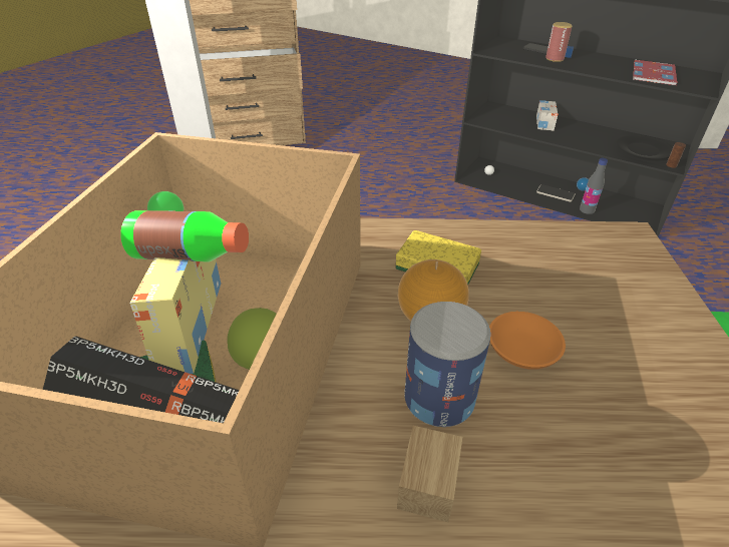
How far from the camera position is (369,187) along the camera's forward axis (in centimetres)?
227.0

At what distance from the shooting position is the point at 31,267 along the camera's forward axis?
47.7 centimetres

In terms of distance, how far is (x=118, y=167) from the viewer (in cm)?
57.7

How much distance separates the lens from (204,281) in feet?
1.898

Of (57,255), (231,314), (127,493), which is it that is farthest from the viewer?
(231,314)

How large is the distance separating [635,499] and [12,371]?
0.572 m

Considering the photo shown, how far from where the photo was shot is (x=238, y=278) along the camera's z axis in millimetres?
690

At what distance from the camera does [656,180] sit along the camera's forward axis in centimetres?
212.1

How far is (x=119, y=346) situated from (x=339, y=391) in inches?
10.27

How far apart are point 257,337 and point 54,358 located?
6.93 inches

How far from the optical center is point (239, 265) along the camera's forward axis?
70.9 cm

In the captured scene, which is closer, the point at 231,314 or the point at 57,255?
the point at 57,255

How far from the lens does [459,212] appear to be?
83.52 inches

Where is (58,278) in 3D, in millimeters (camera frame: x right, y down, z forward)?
(-299, 4, 511)

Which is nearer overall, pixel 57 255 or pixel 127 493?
pixel 127 493

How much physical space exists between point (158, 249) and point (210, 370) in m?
0.131

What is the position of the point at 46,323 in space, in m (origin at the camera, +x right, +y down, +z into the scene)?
(-0.306, 0.048, 0.504)

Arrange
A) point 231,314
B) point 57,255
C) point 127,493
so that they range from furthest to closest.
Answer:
point 231,314 > point 57,255 > point 127,493

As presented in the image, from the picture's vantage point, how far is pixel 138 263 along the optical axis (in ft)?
2.097

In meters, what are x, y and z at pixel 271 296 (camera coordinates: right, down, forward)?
(-0.119, 0.029, 0.663)

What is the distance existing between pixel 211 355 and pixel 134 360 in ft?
0.404

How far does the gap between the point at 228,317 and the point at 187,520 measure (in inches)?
10.18

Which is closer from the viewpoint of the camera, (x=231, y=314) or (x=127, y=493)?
(x=127, y=493)
